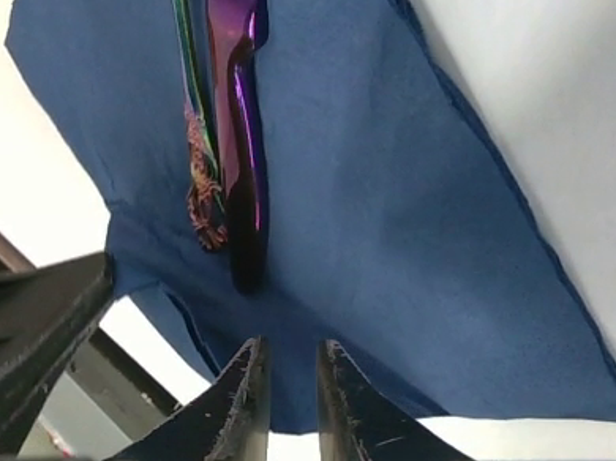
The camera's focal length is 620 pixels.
Seen from the camera, the spot at <0, 381> lies at a depth of 18.7 centimetres.
Seen from the camera, the spot at <406, 423> lies at a depth of 9.0 centimetres.
Seen from the camera, the spot at <63, 149> lies at a depth of 30.1 centimetres.
Seen from the camera, the spot at <345, 242> lies at a depth of 18.5 centimetres.
Seen from the camera, the spot at <585, 86> lies at a depth of 11.4 centimetres.
Seen from the camera, the spot at <329, 357> lies at a depth of 12.4 centimetres.
Along the camera's viewing axis, the spot at <310, 196> is 18.6 centimetres out.
